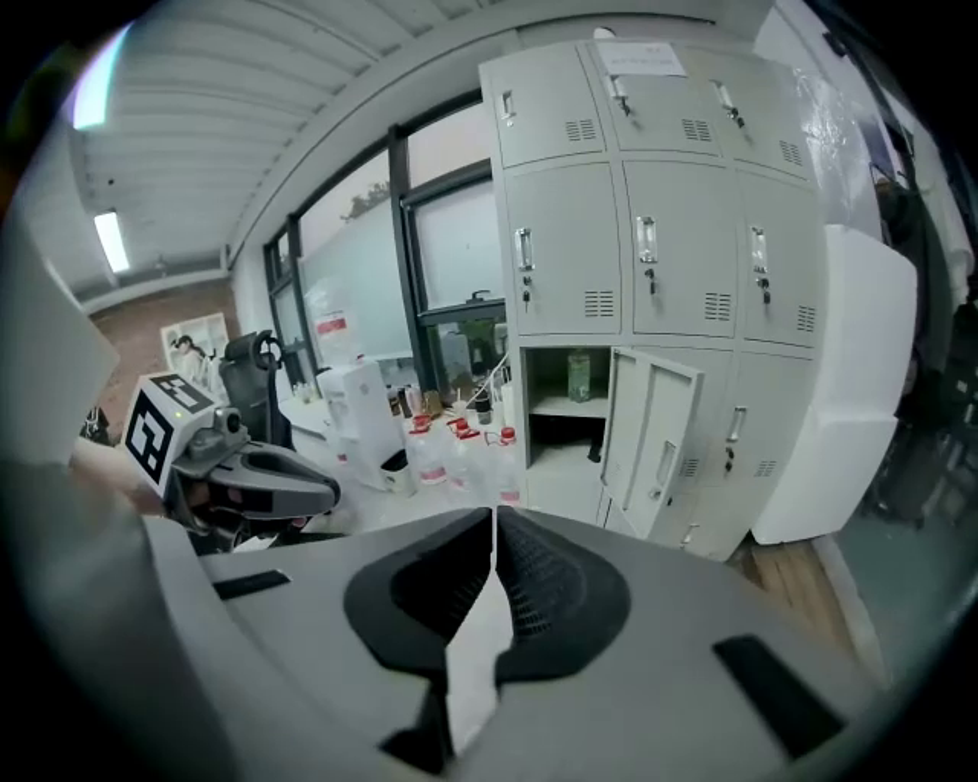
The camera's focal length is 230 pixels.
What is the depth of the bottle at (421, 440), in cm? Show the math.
True size ≈ 41.8 cm
Edges: (416, 415), (431, 483)
Size in pixels = √((431 - 416)² + (483 - 415)²) = 70 px
Distance = focal length × true size / size in pixels = 230 × 41.8 / 70 = 137.3 cm
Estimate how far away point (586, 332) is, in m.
0.567
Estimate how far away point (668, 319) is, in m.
0.474
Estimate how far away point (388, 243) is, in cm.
155.0
